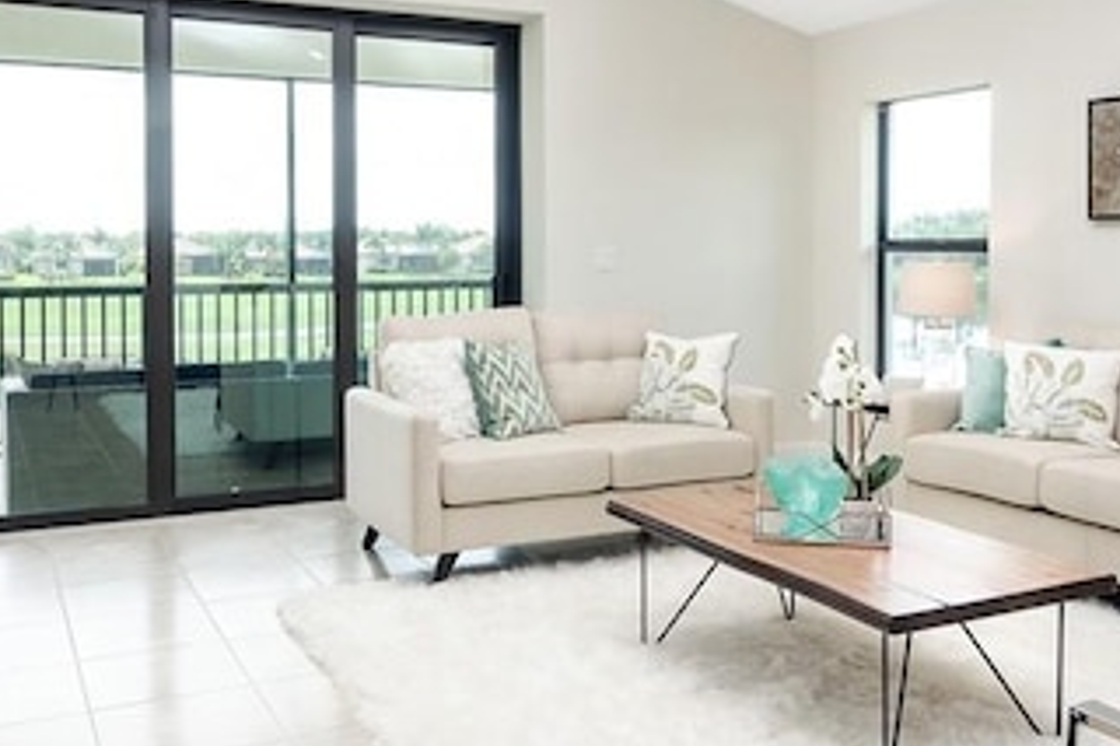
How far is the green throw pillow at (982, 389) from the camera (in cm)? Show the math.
Edges: (986, 344), (979, 432)
Real size ≈ 34.3 cm
Size in pixels = √((986 - 979)² + (432 - 344)²) = 88 px
Focal length ≈ 1180 px
Depth = focal length × real size / size in pixels = 1180 × 34.3 / 88 = 459.9 cm
